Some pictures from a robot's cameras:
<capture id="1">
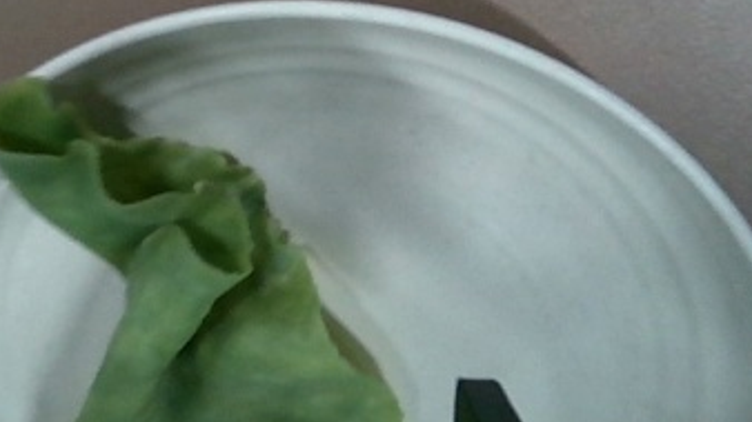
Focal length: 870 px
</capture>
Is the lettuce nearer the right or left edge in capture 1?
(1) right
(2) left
(2)

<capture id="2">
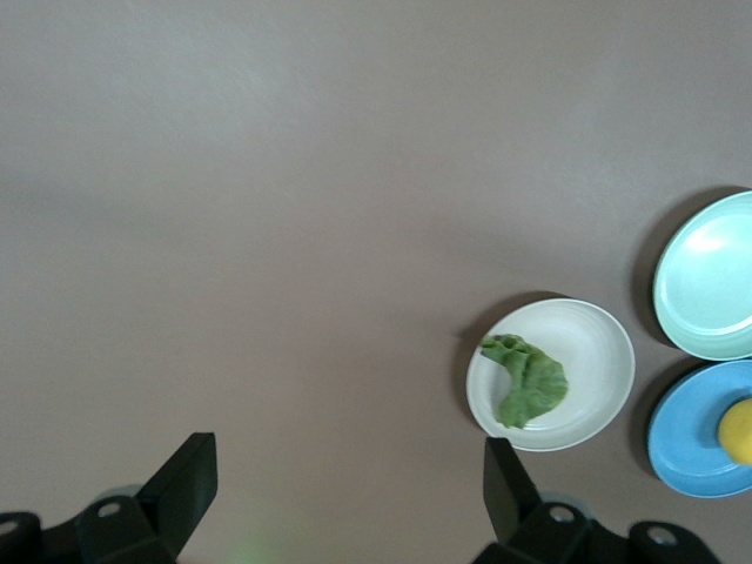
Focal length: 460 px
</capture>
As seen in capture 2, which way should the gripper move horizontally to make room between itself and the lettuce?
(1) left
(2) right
(1)

